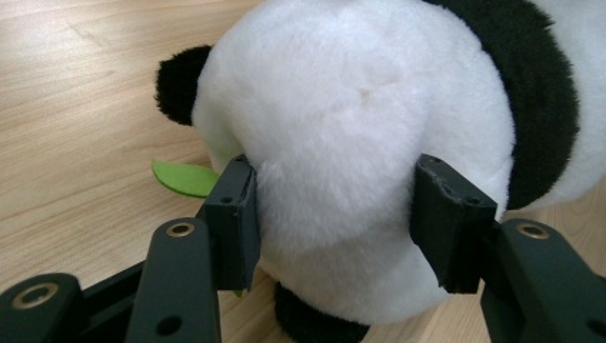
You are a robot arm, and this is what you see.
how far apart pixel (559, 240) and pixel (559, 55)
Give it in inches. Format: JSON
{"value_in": 3.5}

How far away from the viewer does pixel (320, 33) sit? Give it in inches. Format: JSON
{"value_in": 3.3}

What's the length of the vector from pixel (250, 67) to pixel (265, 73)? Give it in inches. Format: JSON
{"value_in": 0.2}

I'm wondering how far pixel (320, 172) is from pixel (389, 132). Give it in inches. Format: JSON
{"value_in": 0.8}

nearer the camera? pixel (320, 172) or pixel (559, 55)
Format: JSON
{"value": "pixel (320, 172)"}

